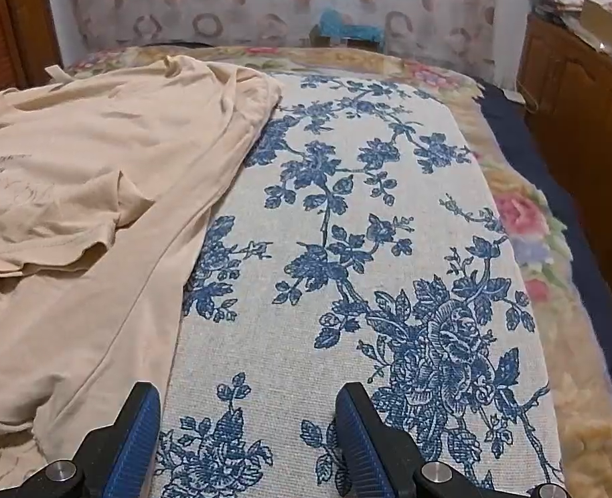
From where this photo was taken, how far away is pixel (6, 379)? (Unit: inches) Return JSON.

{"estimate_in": 4.5}

I'd like the distance from the camera to pixel (148, 160). (Unit: inches) Return JSON.

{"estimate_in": 8.8}

What depth does the camera see pixel (300, 427) at? (Unit: inches) Return JSON.

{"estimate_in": 4.7}

